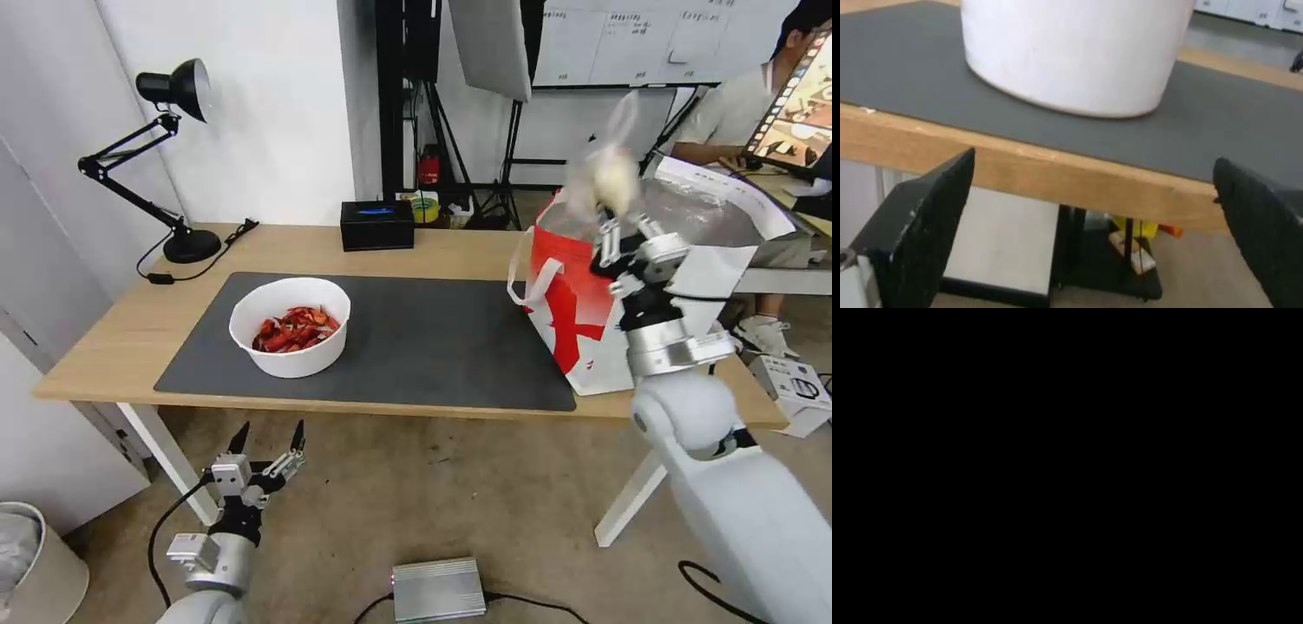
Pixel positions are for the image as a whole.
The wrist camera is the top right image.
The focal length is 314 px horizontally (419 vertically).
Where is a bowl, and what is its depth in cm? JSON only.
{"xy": [1069, 33], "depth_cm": 21.5}
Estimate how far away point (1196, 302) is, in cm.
132.1
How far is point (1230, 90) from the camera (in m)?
0.445
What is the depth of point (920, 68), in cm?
26.5
